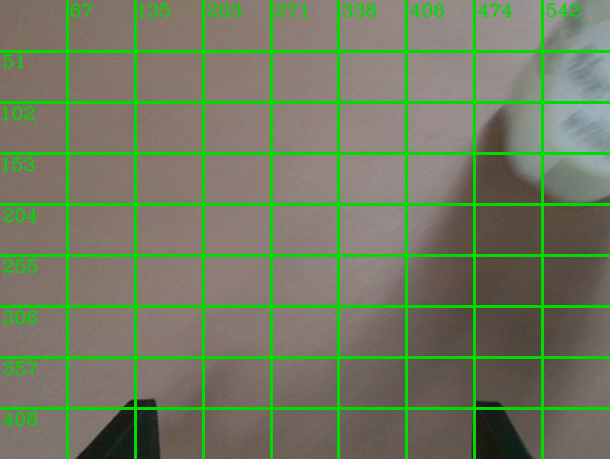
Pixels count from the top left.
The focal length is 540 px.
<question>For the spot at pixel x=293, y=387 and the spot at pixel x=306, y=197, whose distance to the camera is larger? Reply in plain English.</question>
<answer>the spot at pixel x=306, y=197</answer>
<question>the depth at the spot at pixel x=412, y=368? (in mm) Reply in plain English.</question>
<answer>Approximately 190 millimeters.</answer>
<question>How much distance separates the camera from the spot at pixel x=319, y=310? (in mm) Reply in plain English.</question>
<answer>It's roughly 195 millimeters from the lens.</answer>
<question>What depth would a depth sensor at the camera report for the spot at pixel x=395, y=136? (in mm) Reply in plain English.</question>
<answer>Roughly 228 millimeters from the viewpoint.</answer>
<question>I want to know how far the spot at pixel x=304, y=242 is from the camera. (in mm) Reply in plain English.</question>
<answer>Looks like 205 millimeters.</answer>
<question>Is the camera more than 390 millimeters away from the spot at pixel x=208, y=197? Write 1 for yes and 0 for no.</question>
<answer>0</answer>
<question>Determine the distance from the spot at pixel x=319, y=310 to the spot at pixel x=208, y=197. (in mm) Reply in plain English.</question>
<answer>~61 millimeters</answer>
